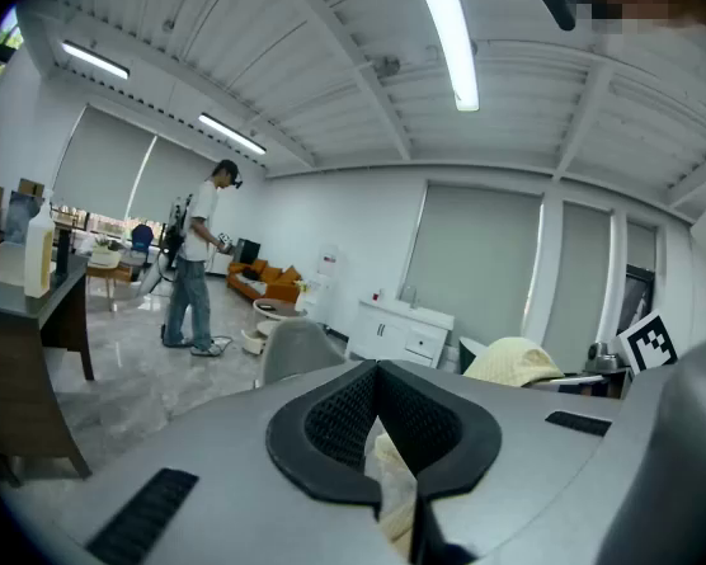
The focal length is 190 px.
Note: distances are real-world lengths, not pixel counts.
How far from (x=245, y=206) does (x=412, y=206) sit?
3.947m

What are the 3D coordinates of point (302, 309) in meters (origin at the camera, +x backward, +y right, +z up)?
(-2.154, -0.566, -0.304)

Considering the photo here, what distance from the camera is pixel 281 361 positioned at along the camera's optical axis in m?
0.774

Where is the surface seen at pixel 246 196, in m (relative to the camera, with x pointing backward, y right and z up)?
(-4.151, -2.626, 2.055)

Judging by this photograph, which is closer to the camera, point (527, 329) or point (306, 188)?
point (527, 329)

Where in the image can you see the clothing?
[399,521]

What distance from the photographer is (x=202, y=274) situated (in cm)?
133.4

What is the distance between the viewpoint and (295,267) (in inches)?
135.39

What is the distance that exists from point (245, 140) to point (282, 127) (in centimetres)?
60.5

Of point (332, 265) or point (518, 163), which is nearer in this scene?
point (518, 163)

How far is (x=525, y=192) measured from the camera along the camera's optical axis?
1.704 m

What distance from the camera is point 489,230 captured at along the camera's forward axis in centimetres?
196.0

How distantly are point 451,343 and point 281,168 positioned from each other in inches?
189.23

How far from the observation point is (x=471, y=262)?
2.058 meters

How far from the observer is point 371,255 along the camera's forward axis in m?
2.676

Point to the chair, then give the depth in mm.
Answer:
(293, 348), 844 mm

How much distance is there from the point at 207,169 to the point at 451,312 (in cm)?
541.8

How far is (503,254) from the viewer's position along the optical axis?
1864 mm

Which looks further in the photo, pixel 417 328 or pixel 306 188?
pixel 306 188
